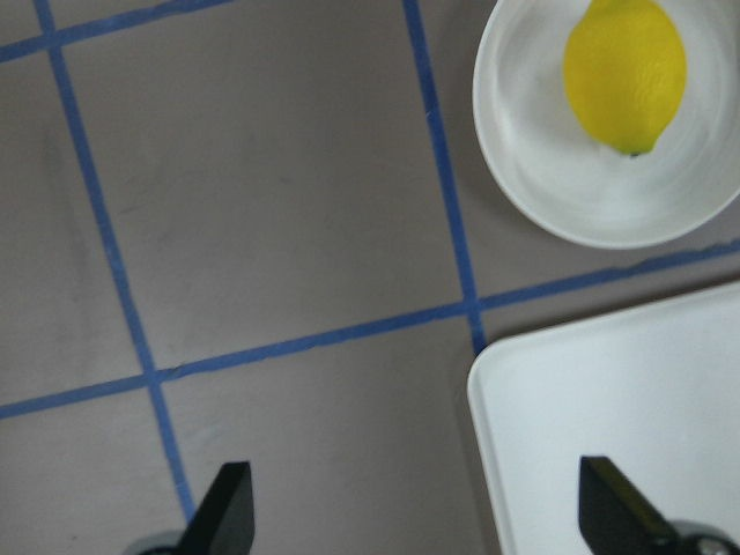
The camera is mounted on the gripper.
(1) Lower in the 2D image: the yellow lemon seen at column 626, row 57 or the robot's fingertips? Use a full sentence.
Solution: The robot's fingertips are lower in the 2D image.
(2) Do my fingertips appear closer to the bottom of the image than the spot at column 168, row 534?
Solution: No.
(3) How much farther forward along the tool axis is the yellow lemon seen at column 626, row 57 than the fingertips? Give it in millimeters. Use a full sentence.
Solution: The forward offset of the yellow lemon seen at column 626, row 57 from the gripper's fingertips along the approach axis is 158 mm.
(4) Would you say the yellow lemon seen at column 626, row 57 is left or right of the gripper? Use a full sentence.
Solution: Horizontally, the yellow lemon seen at column 626, row 57 is offset from the gripper to the right.
